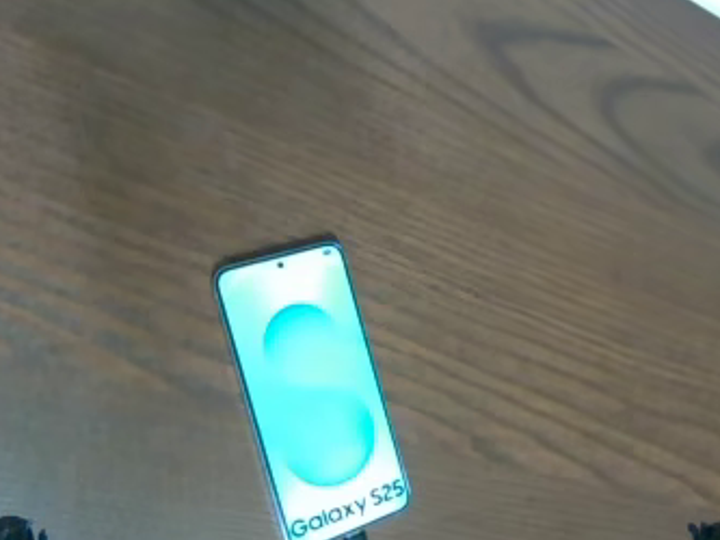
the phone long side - 14.9 cm
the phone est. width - 6.7 cm
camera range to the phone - 35.3 cm
